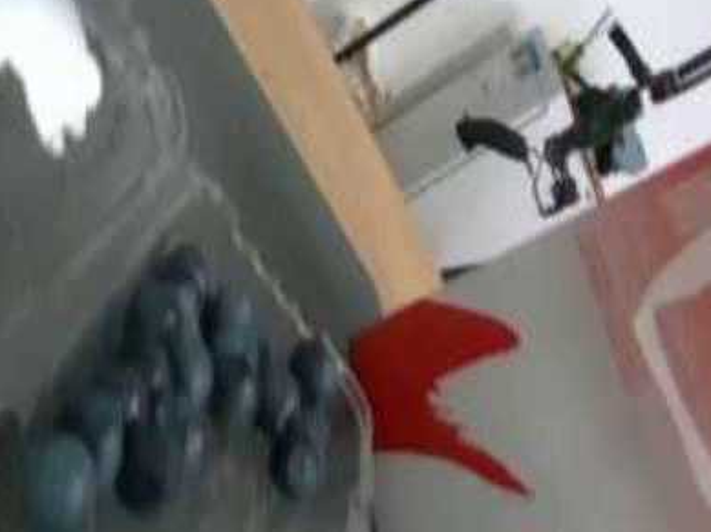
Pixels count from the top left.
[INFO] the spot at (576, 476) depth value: 16 in
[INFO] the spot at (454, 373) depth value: 19 in
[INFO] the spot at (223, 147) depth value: 17 in
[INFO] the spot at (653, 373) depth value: 16 in
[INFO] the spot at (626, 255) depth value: 18 in
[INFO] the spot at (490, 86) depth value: 125 in
